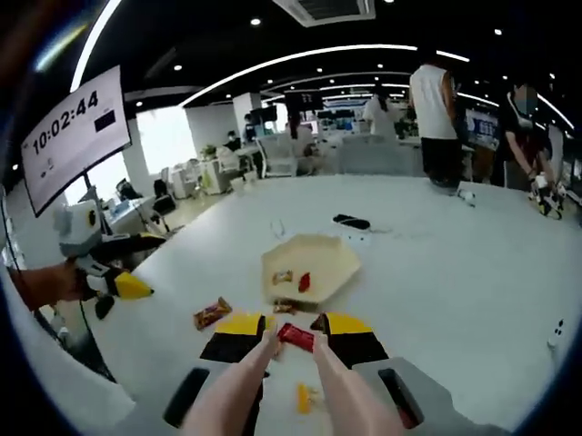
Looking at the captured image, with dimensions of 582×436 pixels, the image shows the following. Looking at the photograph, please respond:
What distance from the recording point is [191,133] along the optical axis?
186.26 inches

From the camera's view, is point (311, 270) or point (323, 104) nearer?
point (311, 270)

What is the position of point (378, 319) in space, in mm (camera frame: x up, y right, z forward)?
(-161, 144, 278)

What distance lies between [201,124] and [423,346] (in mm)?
6655

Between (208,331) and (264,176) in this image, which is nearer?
(208,331)

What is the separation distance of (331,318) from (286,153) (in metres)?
2.204

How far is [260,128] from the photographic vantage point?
374.9cm

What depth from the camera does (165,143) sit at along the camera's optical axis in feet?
13.306

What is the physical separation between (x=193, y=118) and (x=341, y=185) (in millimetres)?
5964

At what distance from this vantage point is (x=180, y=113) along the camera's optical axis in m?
4.251

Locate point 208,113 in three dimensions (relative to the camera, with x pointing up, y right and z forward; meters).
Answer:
(3.686, -2.846, 5.137)

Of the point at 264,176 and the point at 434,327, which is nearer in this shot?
the point at 434,327

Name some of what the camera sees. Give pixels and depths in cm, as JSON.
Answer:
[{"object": "gold candy", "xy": [283, 276], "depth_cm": 40.0}, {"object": "red candy bar", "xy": [295, 337], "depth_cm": 27.0}, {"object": "brown-wrapped candy", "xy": [211, 313], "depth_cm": 32.3}, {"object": "cream hexagonal tray", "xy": [324, 258], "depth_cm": 44.1}, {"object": "white table", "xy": [455, 263], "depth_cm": 32.6}, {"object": "small red candy", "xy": [304, 282], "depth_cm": 36.9}]

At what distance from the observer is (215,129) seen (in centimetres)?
547.6

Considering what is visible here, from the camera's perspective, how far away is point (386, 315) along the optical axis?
0.280m

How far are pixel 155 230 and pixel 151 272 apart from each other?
5.620 feet

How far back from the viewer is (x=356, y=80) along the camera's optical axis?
4.673 meters

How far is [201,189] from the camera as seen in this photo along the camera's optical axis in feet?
13.671
